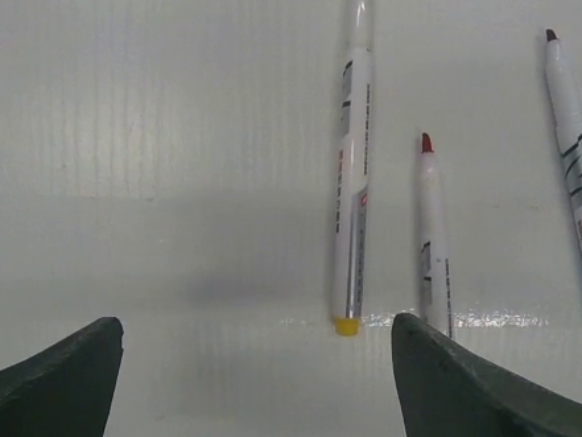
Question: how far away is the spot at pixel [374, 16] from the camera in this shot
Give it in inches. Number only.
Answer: 7.0

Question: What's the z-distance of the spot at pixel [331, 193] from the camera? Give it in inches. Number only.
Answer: 7.4

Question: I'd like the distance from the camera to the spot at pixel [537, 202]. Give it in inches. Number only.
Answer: 7.5

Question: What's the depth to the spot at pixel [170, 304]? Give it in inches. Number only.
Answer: 7.6

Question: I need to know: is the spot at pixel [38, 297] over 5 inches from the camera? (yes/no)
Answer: yes

